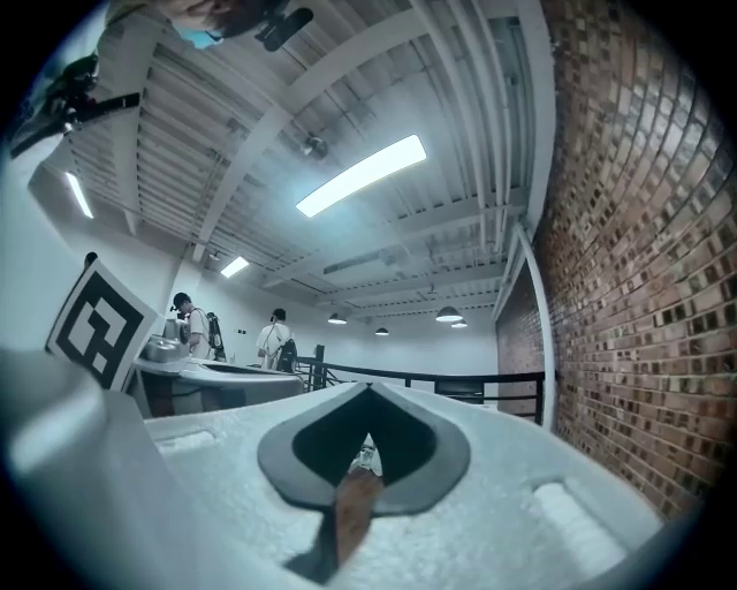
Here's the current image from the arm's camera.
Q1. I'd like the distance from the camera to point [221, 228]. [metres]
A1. 2.434 metres

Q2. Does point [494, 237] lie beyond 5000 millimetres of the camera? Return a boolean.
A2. False

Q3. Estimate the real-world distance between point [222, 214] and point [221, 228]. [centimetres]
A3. 45.1 centimetres

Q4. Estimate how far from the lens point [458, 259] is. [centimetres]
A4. 303.9 centimetres

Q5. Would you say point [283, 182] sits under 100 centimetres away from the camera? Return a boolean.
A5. False

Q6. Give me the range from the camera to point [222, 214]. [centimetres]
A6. 212.1 centimetres

